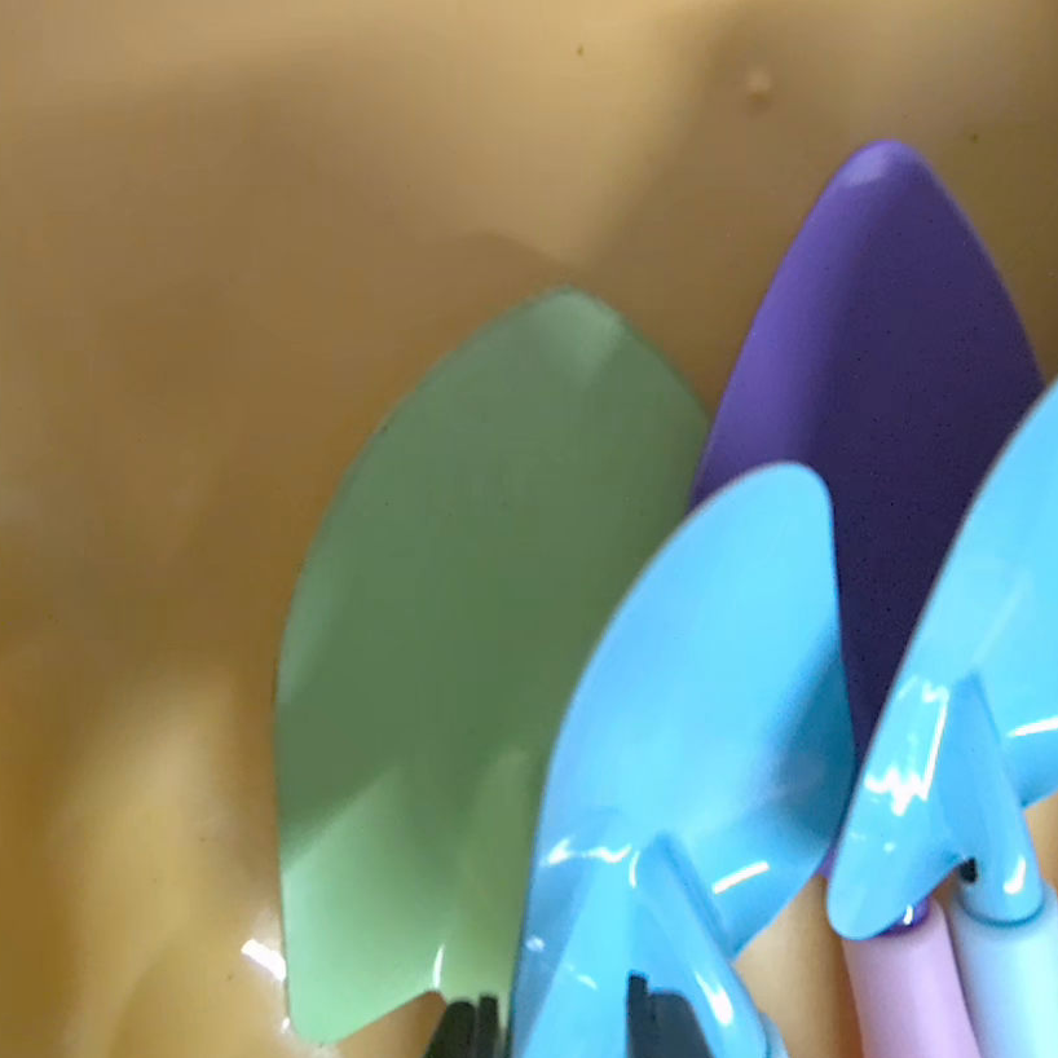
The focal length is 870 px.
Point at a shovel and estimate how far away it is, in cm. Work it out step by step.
Location: (508, 505)
Endpoints: (310, 1040), (582, 296)
Size in the image = sqrt((582 - 310)^2 + (1040 - 296)^2) = 792 px
Real size: about 10.8 cm
Depth = focal length * real size / size in the image = 870 * 10.8 / 792 = 11.9 cm
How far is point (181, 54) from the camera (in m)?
0.093
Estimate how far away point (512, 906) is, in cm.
13.2
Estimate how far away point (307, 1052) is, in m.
0.134
